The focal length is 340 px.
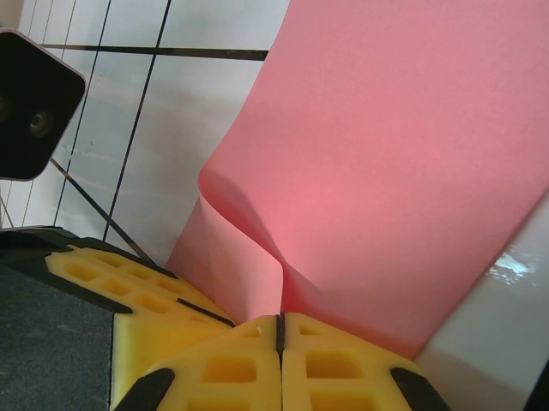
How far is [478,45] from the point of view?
0.076 metres

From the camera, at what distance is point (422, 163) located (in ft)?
0.265

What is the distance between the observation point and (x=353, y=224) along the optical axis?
0.300ft

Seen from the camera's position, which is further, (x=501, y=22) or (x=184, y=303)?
(x=184, y=303)

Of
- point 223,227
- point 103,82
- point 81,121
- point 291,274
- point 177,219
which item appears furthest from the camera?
point 81,121

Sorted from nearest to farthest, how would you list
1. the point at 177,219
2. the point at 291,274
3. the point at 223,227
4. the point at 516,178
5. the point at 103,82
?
the point at 516,178
the point at 291,274
the point at 223,227
the point at 177,219
the point at 103,82

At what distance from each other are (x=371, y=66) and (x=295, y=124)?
0.094ft

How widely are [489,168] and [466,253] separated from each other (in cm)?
1.9

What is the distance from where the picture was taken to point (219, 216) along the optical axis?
0.130 m

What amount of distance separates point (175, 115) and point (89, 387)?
0.392ft

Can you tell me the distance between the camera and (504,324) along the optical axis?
0.066 m

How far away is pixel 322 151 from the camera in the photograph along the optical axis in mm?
101

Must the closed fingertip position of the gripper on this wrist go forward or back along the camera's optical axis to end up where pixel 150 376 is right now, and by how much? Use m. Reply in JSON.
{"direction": "back", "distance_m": 0.031}

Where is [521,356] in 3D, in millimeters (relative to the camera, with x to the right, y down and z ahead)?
(47, 28, 64)

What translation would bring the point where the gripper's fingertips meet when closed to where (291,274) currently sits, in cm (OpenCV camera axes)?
(0.3, -1.4, 1.0)

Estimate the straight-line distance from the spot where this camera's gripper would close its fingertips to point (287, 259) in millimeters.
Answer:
22

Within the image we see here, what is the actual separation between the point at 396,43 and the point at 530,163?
4.5cm

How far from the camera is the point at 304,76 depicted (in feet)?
0.359

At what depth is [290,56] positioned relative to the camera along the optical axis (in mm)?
115

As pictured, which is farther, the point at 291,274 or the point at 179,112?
the point at 179,112

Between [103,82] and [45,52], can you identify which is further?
[103,82]

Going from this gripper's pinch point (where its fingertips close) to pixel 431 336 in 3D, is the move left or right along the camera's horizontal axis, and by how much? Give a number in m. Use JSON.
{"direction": "right", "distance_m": 0.033}

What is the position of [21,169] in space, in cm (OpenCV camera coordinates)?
(-8.7, -1.4, 11.6)

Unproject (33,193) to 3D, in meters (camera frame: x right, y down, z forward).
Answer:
(-0.240, -0.016, 0.334)

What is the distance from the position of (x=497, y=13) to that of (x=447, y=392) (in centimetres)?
8.3

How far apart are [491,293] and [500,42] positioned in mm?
54

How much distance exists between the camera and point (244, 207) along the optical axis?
0.121 meters
